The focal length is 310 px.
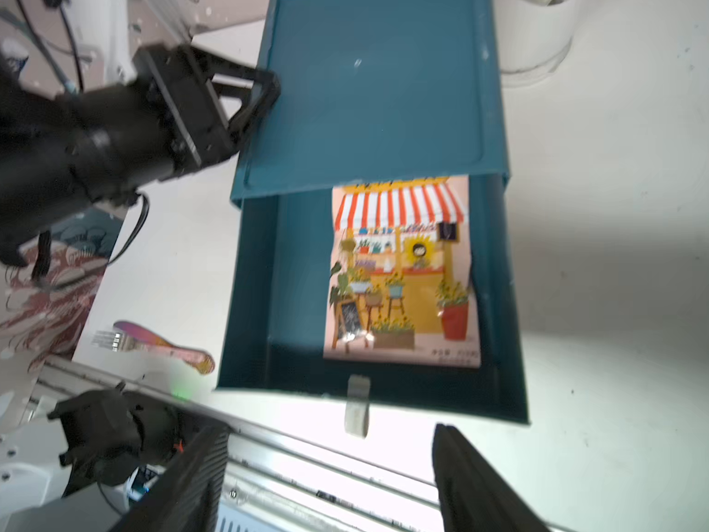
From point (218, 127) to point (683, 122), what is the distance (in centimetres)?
50.3

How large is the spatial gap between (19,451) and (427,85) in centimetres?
42.5

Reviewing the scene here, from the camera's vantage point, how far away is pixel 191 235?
1.680ft

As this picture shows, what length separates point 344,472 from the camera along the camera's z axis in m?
0.359

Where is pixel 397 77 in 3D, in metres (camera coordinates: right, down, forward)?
(0.030, -0.126, 0.227)

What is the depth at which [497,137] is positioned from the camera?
196 millimetres

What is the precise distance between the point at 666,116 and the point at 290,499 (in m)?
0.605

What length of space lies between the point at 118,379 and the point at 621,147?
75.9 centimetres

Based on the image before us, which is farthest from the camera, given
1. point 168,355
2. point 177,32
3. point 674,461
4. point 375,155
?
point 177,32

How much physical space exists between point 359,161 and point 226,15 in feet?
2.477

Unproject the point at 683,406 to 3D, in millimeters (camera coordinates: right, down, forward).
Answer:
(299, 121, 316)

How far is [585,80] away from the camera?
16.98 inches

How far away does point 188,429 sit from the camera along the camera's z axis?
0.405 meters

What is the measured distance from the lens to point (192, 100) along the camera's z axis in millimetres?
173

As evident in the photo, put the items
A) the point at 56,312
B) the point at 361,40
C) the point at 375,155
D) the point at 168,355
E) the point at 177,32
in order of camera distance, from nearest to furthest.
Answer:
the point at 375,155
the point at 361,40
the point at 168,355
the point at 56,312
the point at 177,32

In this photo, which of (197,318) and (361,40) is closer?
(361,40)

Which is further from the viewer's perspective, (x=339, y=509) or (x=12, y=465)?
(x=339, y=509)

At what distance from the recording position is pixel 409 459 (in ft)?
1.143

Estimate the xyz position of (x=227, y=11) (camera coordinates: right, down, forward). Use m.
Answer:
(-0.301, -0.555, 0.695)

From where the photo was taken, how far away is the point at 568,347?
34.8cm

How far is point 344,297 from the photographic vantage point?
25.4 cm

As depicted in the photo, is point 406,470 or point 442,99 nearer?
point 442,99

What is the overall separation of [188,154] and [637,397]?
0.438 metres
